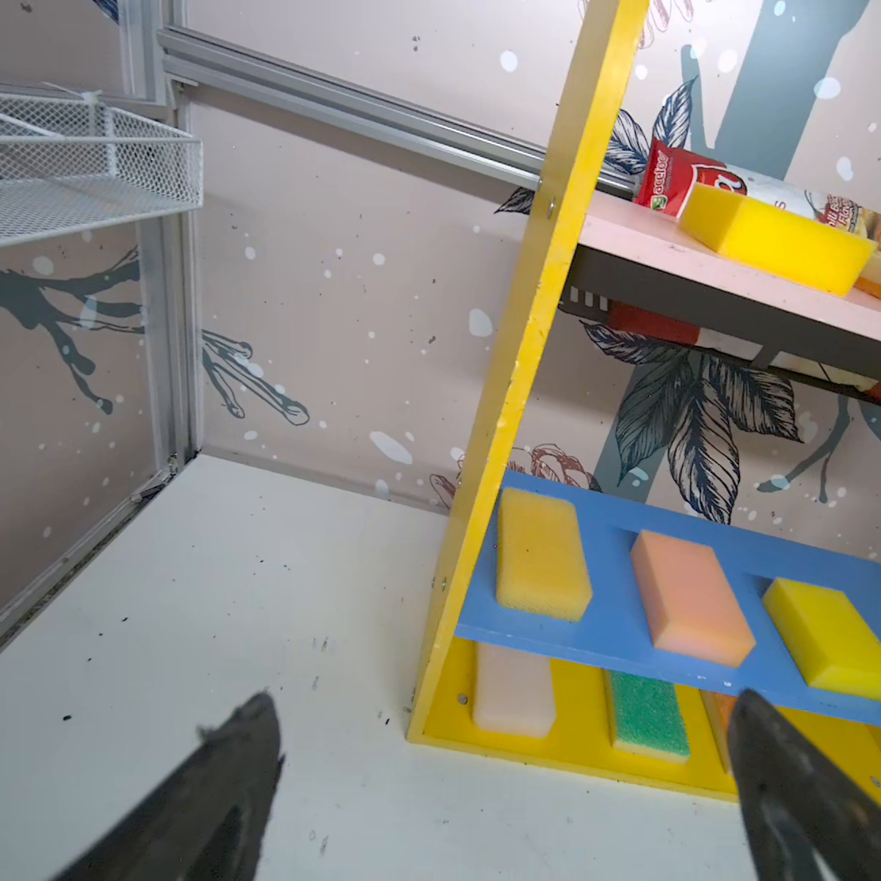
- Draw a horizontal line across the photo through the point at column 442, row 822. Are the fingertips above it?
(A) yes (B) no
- (A) yes
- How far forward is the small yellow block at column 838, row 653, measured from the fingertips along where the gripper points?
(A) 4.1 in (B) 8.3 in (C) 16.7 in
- (B) 8.3 in
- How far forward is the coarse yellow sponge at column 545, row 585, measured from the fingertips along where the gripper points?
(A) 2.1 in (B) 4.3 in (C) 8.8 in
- (C) 8.8 in
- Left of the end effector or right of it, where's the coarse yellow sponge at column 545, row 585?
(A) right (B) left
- (A) right
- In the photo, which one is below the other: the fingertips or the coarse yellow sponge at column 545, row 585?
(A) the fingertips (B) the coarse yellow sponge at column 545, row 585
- (A) the fingertips
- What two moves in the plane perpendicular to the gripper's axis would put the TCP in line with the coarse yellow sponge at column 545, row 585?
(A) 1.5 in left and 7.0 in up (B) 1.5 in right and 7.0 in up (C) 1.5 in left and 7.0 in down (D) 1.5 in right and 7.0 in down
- (D) 1.5 in right and 7.0 in down
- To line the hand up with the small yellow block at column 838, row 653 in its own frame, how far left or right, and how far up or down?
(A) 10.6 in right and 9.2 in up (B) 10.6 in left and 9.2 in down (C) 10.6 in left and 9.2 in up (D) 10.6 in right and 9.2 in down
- (D) 10.6 in right and 9.2 in down
